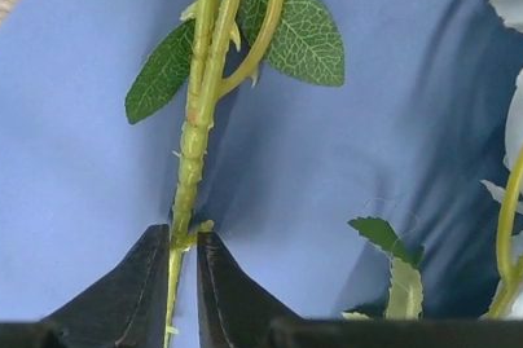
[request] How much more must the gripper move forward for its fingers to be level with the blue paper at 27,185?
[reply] ~0.6 inches
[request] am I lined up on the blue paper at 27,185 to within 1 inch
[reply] no
